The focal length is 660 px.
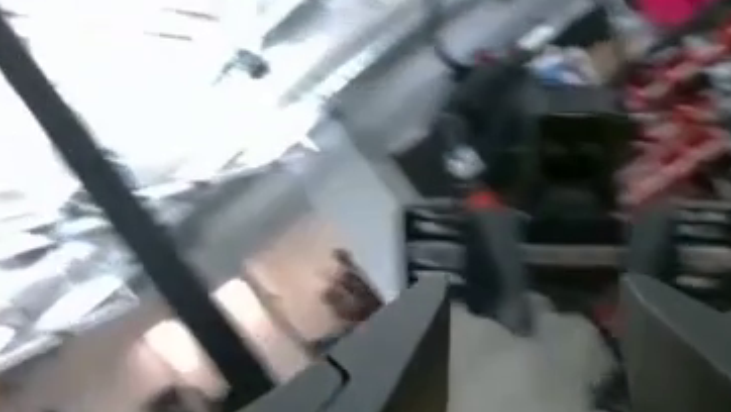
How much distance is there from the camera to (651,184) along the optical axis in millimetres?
2145

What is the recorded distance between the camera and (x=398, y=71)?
4.86 metres

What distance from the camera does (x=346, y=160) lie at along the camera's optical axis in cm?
497.1

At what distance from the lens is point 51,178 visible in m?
4.29

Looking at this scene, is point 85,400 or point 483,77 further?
point 85,400

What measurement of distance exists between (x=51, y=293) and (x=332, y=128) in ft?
7.14

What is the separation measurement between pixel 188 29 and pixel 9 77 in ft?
12.54

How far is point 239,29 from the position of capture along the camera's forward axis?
4.56m

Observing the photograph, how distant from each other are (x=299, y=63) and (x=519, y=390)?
2.74 metres

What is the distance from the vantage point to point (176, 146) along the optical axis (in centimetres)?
495.8

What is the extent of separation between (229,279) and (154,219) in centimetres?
443.6

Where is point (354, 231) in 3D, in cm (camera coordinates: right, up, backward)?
(-6.4, -18.4, -494.7)

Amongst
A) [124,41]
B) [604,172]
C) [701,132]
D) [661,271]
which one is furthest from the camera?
[124,41]

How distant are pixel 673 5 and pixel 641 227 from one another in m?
2.02

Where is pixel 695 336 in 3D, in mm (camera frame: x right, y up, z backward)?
(40, -16, -76)

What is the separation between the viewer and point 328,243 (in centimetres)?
496.9

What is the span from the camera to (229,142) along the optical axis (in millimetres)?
5045

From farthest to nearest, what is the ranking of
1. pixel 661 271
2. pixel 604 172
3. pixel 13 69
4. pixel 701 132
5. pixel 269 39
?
pixel 269 39
pixel 701 132
pixel 13 69
pixel 604 172
pixel 661 271

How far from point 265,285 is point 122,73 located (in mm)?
1760

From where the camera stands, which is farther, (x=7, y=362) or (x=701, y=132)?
(x=7, y=362)

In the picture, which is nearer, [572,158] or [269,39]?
[572,158]

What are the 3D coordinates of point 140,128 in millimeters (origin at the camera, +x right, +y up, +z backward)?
(-1476, 525, -4643)

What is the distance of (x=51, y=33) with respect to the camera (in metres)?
3.67
